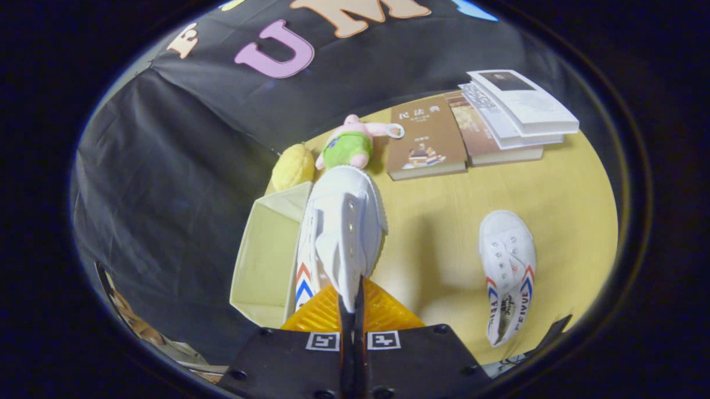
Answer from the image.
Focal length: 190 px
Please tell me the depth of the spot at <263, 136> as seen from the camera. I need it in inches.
34.1 inches.

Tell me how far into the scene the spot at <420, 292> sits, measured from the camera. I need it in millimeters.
276 millimeters.

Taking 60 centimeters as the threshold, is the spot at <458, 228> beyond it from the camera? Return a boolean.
False

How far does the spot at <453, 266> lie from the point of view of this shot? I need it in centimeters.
26.5 centimeters.

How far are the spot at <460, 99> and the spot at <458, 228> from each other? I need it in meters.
0.382 meters.

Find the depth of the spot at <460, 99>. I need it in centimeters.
37.4 centimeters.

